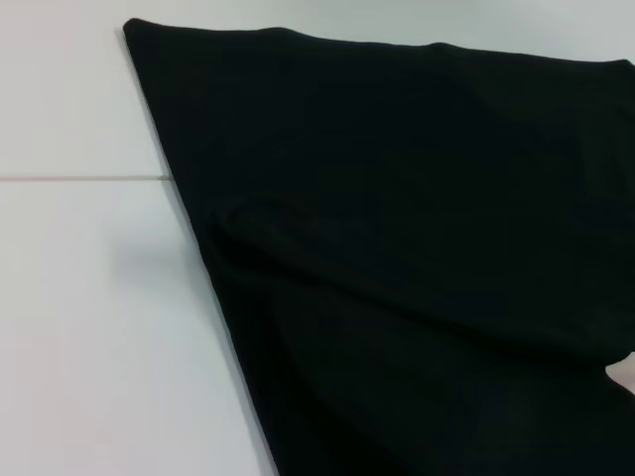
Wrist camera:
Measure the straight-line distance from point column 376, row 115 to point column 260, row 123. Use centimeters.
approx. 9.5 cm
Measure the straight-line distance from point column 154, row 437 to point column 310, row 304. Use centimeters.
approx. 9.3 cm
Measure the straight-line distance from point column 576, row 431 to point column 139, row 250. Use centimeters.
approx. 21.3 cm
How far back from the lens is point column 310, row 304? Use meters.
approx. 0.281 m
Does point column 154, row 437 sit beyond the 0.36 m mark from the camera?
no
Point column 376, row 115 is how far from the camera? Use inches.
approx. 17.3 in
